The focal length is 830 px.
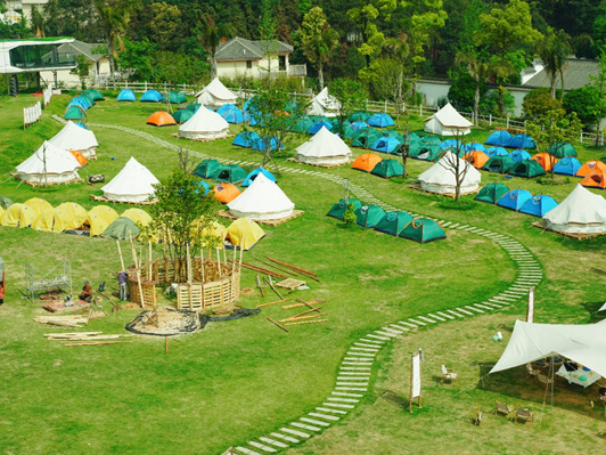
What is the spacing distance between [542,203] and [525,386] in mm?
26100

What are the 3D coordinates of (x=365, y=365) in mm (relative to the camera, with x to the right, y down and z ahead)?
(2446, 5430, 32559)

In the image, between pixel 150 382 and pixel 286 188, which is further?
pixel 286 188

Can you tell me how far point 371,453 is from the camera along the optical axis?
25.7m

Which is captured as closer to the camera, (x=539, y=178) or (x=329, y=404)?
(x=329, y=404)

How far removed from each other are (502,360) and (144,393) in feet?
42.4

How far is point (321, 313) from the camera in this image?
126ft

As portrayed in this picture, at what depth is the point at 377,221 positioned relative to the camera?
171ft

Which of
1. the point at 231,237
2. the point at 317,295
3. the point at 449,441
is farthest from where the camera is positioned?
the point at 231,237

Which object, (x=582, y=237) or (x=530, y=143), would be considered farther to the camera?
(x=530, y=143)

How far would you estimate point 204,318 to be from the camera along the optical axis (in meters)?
37.3

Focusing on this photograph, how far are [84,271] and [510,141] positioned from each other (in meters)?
42.8

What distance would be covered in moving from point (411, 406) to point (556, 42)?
5565 centimetres

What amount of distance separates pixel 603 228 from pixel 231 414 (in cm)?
3080

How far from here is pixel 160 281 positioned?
138 feet

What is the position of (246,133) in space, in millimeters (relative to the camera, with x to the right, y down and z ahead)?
(-4827, -7996, 70757)

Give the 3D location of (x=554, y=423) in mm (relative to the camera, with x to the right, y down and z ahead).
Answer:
(8367, 6526, 27520)

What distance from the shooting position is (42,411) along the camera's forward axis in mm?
27793

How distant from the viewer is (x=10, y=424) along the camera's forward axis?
1056 inches

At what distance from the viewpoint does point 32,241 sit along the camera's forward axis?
46.7 meters

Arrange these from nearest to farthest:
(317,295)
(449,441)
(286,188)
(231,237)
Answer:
(449,441) → (317,295) → (231,237) → (286,188)

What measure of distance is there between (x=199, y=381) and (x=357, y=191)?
106 ft

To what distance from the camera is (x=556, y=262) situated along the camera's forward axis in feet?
150
